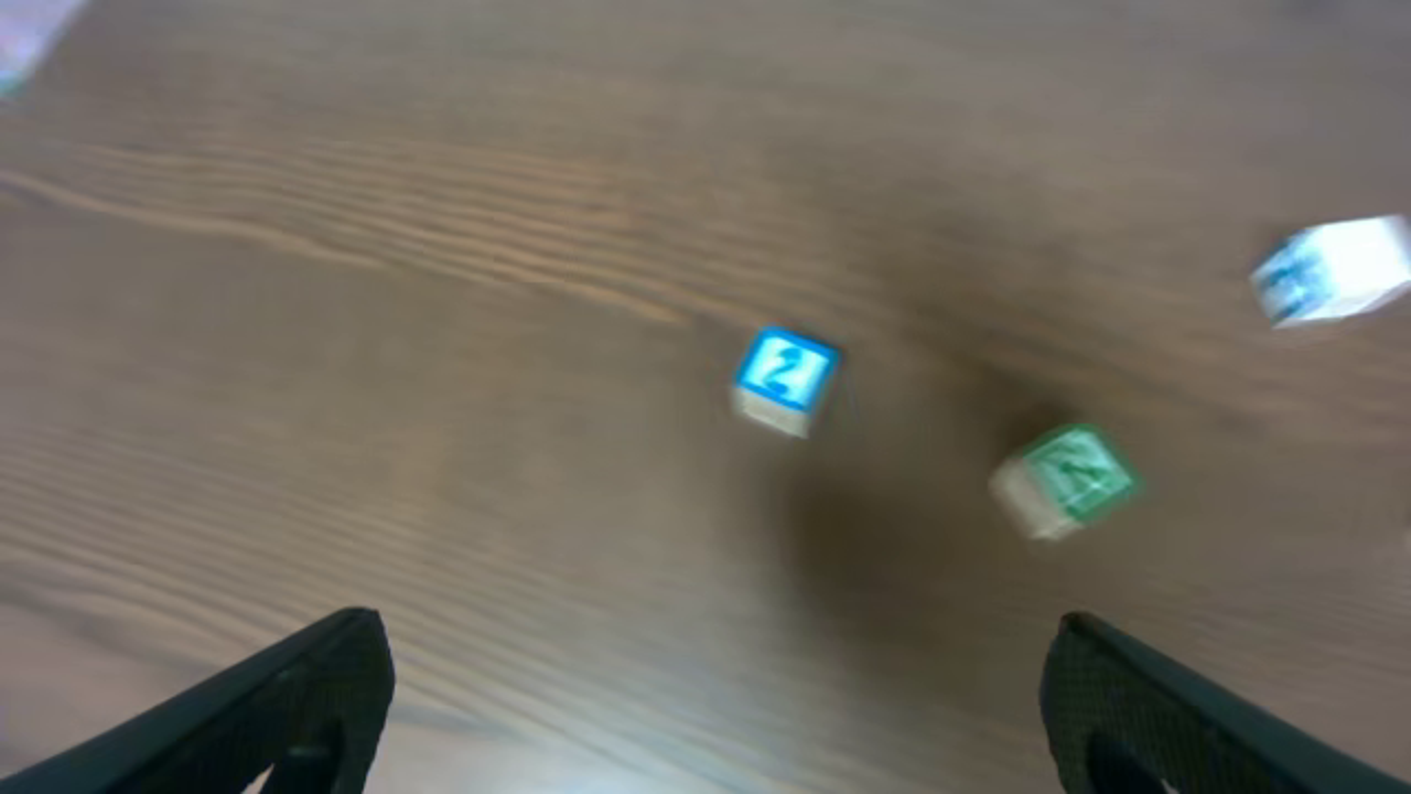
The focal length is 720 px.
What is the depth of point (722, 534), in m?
0.287
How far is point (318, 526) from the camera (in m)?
0.303
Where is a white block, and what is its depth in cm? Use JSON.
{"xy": [1334, 270], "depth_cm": 27.5}
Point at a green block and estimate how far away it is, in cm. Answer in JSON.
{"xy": [1065, 479], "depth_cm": 25.4}
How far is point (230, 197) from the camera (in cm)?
37.8
